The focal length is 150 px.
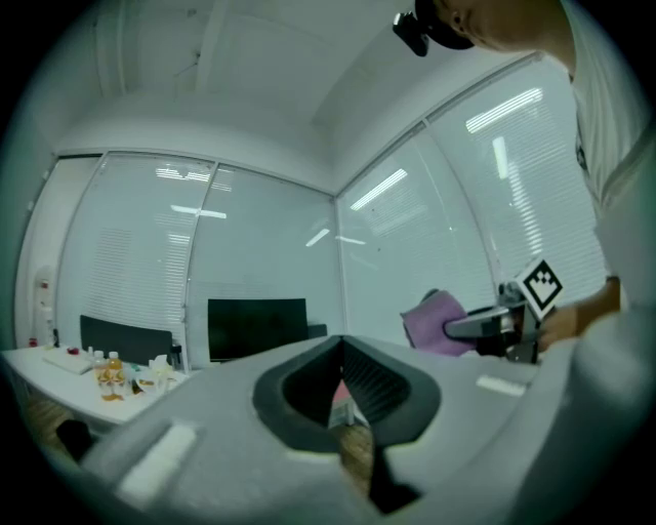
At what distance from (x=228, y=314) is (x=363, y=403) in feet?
3.44

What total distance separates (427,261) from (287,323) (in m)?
1.01

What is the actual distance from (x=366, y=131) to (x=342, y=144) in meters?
0.44

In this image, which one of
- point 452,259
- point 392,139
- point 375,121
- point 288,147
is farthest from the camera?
point 288,147

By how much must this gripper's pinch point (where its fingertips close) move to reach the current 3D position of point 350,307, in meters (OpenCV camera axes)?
(0.140, 0.382, 1.317)

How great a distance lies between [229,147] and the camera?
1.19 metres

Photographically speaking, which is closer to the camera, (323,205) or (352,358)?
(352,358)

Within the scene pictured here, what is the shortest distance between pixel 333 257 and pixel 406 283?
0.80 metres

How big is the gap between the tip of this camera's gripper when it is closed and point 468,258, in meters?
0.93

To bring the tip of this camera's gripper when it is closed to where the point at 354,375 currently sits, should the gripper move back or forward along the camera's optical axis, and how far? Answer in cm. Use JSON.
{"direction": "back", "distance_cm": 2.3}

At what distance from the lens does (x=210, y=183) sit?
1.05 metres

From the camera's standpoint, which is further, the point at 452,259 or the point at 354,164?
the point at 354,164

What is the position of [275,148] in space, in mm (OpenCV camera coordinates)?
(-683, -1306, 1490)

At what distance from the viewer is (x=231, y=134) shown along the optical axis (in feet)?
3.98

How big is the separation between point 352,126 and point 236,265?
2080 millimetres

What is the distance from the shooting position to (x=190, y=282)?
2.813 feet

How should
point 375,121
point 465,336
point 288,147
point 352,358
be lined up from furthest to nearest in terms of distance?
point 288,147
point 375,121
point 465,336
point 352,358

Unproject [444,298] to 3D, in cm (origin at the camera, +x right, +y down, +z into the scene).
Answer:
(18.6, 6.4, 22.7)

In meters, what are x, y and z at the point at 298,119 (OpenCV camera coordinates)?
(-0.530, -2.109, 1.793)

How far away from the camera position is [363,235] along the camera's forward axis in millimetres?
1374

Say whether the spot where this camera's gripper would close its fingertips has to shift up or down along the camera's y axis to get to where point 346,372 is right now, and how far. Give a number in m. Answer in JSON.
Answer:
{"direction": "down", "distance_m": 0.025}

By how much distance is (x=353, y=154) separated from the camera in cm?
155.8

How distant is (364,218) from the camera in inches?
54.30

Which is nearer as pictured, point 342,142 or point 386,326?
point 386,326

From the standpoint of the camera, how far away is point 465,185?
69.2 cm

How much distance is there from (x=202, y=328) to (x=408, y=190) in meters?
1.78

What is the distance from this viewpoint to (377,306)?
1.17m
